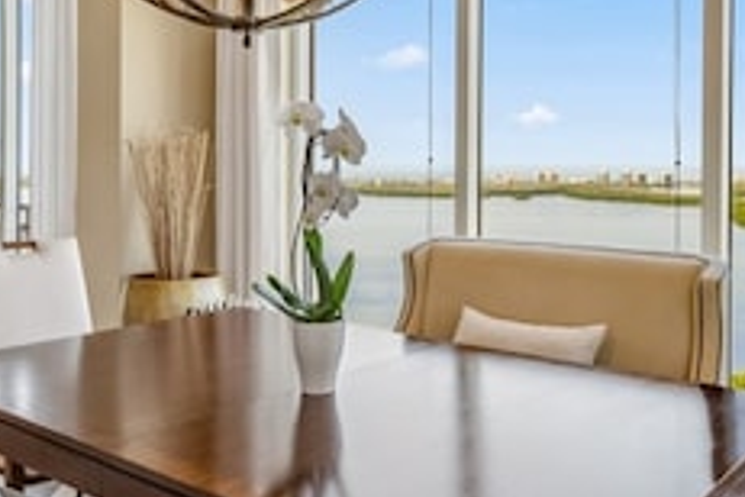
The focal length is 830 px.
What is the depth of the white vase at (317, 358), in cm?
183.0
